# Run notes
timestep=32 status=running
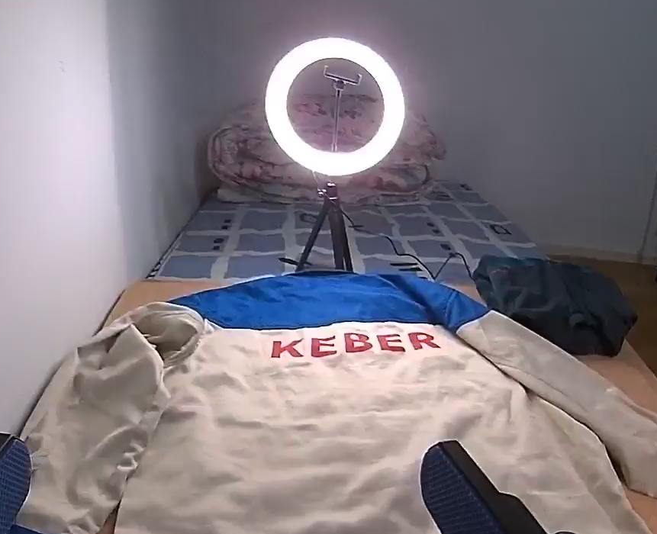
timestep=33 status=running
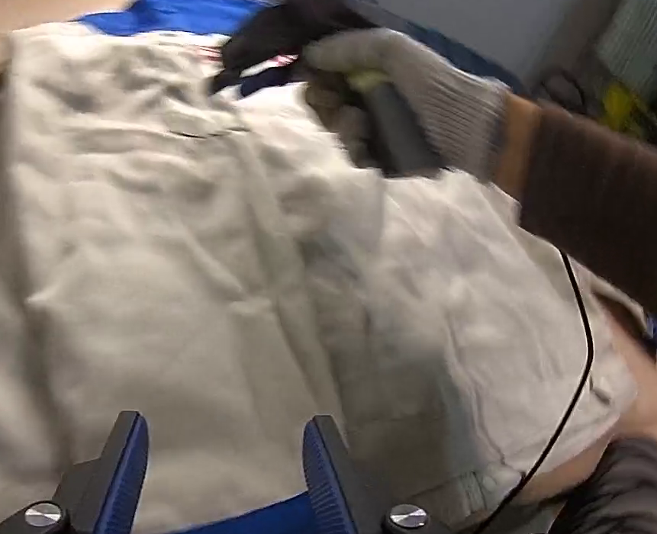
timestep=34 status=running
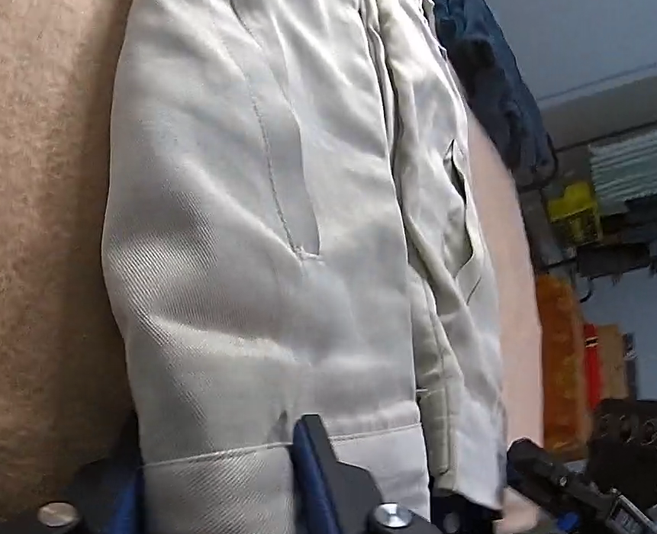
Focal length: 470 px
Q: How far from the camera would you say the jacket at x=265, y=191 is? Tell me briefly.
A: Looks like 142 mm.
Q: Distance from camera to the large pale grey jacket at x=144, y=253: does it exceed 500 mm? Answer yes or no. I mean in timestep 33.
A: No
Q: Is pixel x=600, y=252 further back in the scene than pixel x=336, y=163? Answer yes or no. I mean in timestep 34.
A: Yes
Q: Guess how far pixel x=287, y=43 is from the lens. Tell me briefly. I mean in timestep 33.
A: Depth: 285 mm.
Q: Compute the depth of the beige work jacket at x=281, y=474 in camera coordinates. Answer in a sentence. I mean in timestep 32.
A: I'd say 474 mm.
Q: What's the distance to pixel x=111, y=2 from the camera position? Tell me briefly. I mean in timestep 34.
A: 142 mm, roughly.
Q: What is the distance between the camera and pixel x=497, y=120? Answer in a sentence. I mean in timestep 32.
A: It's roughly 1835 mm from the lens.
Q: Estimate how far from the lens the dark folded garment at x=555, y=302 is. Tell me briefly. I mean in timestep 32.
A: Maybe 727 mm.
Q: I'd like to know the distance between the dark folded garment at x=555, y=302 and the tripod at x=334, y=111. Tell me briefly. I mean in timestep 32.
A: About 528 mm apart.
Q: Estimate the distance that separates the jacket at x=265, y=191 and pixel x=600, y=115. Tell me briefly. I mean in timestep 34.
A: Best guess: 3105 mm.
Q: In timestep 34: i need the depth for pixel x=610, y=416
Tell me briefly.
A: 313 mm or so.
